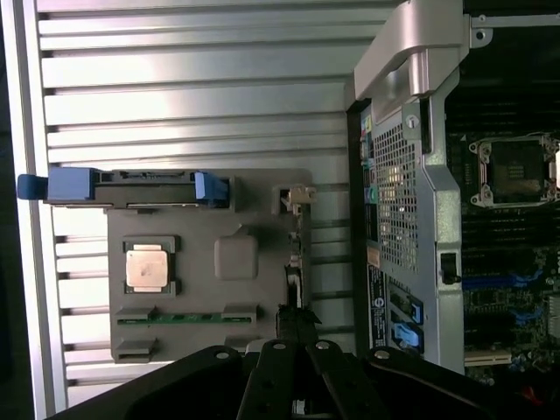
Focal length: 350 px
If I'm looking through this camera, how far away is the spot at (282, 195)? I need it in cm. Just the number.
33.8
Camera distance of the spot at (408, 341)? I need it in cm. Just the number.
25.1
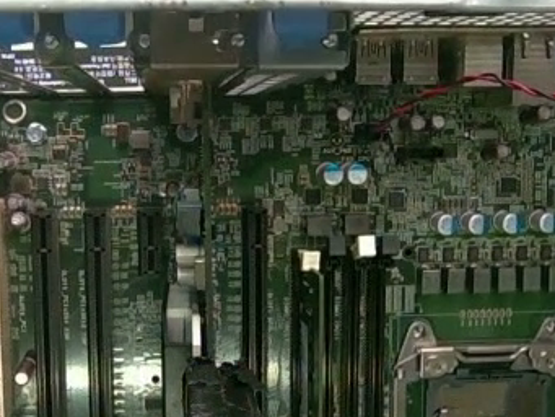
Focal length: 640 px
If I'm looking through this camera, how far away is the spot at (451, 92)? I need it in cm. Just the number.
26.1
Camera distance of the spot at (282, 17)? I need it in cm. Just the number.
12.6
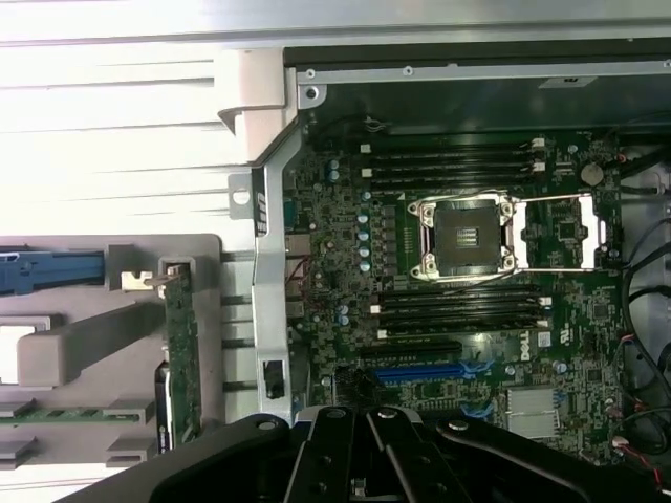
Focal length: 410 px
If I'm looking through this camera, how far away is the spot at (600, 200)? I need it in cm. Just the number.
36.6
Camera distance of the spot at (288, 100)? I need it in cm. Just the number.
20.8
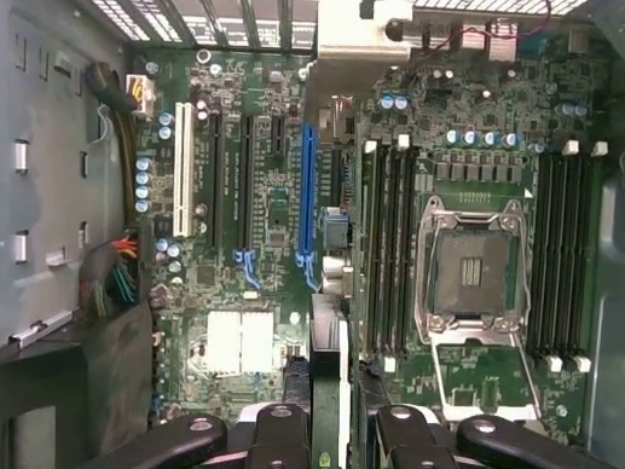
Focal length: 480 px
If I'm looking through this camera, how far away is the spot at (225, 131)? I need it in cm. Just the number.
31.6
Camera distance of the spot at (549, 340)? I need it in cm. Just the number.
33.5
